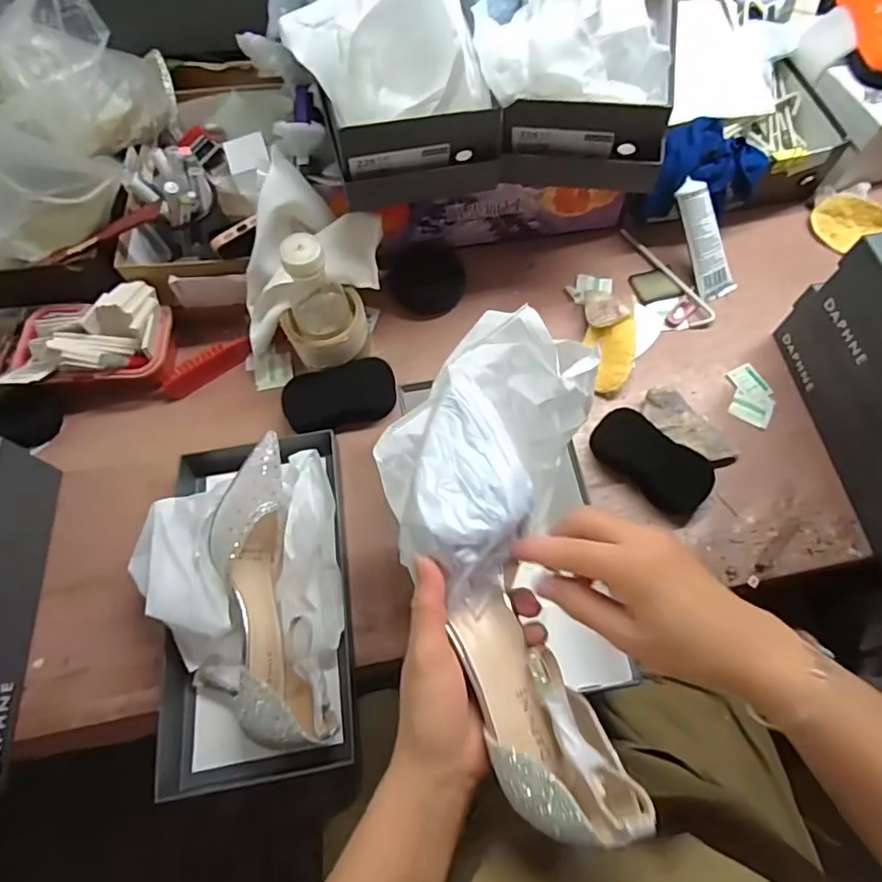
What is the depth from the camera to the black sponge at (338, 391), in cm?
62.8
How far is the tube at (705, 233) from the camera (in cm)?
67.5
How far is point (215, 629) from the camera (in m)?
0.464
